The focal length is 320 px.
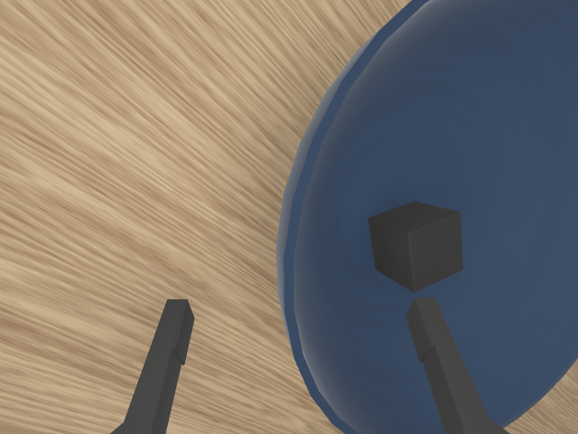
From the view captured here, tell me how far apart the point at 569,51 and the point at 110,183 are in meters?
0.196

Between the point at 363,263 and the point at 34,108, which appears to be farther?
the point at 363,263

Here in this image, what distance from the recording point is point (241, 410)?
0.167 meters

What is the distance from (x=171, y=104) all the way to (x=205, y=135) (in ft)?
0.056

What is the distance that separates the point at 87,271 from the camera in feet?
0.413

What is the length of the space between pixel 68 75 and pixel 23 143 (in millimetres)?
28

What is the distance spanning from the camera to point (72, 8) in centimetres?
10.7

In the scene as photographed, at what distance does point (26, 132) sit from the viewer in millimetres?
109

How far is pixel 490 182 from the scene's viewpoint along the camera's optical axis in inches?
7.23

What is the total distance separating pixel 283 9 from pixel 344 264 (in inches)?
4.70

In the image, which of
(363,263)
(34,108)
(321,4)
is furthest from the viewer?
(363,263)

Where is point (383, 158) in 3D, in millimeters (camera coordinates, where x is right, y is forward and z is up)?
(48, 160, 30)

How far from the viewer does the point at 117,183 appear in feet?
0.403

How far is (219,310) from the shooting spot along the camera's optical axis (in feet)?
0.493

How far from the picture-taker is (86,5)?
0.353 ft

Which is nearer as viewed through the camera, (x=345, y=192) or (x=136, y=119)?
(x=136, y=119)

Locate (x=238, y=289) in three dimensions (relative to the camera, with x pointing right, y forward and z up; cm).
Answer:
(-2.4, 15.1, -3.5)
